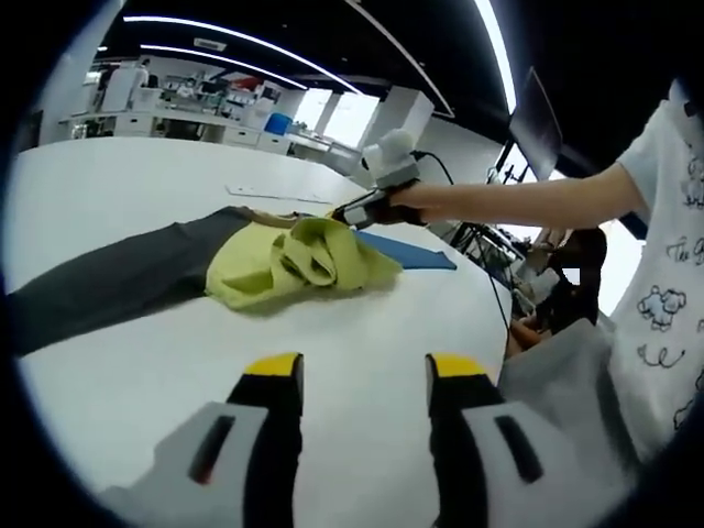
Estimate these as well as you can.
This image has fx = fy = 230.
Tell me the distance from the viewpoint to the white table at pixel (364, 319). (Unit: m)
0.283
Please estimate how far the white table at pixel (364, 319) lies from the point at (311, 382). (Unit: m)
0.120
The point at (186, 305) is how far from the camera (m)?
0.172
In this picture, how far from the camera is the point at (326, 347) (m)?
0.219
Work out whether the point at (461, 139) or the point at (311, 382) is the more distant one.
point at (461, 139)
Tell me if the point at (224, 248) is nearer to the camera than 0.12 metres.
no
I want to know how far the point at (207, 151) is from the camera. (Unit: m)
0.625
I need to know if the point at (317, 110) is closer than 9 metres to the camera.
yes
